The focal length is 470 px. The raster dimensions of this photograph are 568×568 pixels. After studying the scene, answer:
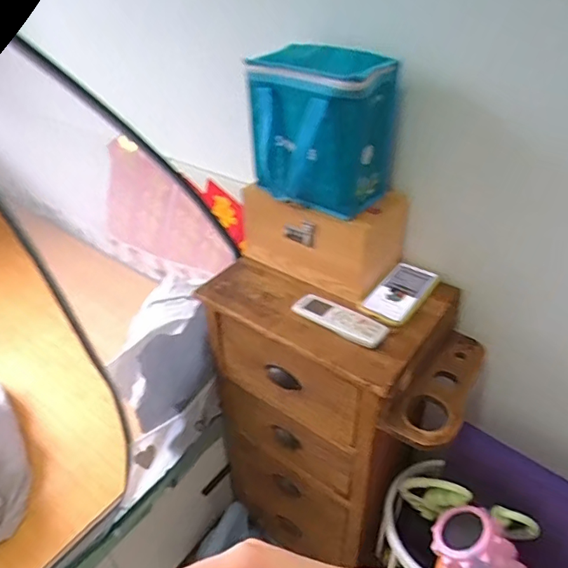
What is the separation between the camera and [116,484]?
97.3 centimetres

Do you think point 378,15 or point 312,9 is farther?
point 312,9

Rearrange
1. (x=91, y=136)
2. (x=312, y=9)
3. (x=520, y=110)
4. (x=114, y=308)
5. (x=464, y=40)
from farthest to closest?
(x=114, y=308) > (x=91, y=136) > (x=312, y=9) > (x=520, y=110) > (x=464, y=40)

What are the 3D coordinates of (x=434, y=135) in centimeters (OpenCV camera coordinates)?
(26.9, -26.5, 84.6)

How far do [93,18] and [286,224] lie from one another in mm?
726

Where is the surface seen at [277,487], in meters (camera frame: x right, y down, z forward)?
(-0.016, 0.475, 1.105)

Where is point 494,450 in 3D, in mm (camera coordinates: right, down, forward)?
(371, 293, 835)

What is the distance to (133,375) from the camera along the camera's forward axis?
3.677ft

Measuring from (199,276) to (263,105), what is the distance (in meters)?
0.625

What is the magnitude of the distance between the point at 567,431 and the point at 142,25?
48.51 inches

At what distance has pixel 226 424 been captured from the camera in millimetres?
1114

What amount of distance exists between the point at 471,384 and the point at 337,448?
0.277 m

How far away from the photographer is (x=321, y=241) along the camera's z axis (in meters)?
0.801

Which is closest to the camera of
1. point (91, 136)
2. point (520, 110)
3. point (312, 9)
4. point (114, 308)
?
point (520, 110)

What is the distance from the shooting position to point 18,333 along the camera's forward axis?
52.48 inches

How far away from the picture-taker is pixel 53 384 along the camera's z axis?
3.902 feet

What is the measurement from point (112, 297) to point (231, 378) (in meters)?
0.710

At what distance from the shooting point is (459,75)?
599mm

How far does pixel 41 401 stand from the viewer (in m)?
1.152

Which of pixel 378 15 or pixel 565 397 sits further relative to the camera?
pixel 565 397

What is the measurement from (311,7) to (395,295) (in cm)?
51.3

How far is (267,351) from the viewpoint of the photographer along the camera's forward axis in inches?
32.74

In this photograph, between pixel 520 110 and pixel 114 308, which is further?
pixel 114 308
